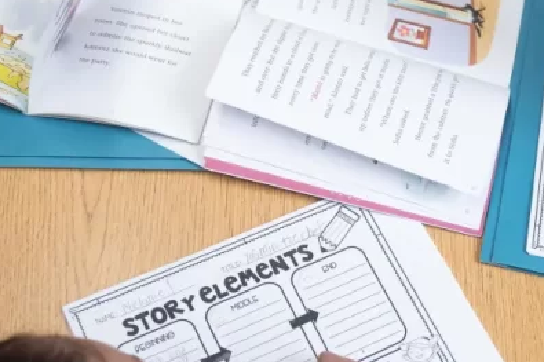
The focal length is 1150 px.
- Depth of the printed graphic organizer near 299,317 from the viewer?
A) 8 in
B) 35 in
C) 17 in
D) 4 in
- B) 35 in
